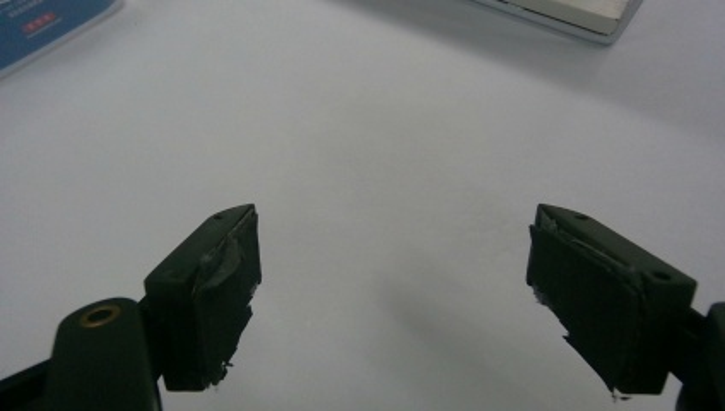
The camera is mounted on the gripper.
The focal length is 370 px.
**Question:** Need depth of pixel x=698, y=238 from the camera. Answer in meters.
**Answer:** It's 0.157 m away.

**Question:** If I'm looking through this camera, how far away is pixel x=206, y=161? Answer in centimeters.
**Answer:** Maybe 19.4 cm.

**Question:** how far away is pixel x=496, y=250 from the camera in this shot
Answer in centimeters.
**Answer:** Approximately 16.1 cm.

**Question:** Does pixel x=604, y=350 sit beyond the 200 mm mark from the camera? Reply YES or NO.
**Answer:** NO.

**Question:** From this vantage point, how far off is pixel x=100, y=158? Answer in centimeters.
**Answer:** It's 19.8 cm away.

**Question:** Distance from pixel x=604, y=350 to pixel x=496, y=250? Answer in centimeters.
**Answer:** Roughly 9.0 cm in a straight line.

